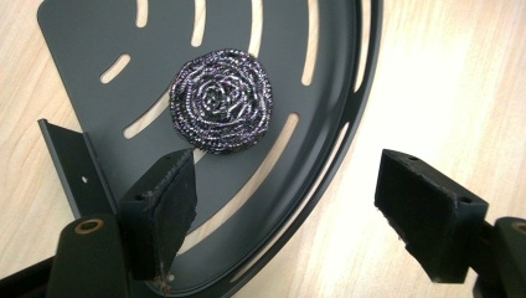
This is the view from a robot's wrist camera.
Input: is the round steel scourer over 4.8 in wide
1) Yes 2) No
Output: 2
Input: please estimate depth for the dark fan-shaped slotted rack
1) 7.2 in 2) 15.5 in
Output: 1
Input: Estimate the distance from the camera to the round steel scourer.
1) 5.5 in 2) 8.2 in 3) 3.7 in 4) 2.5 in
Output: 1
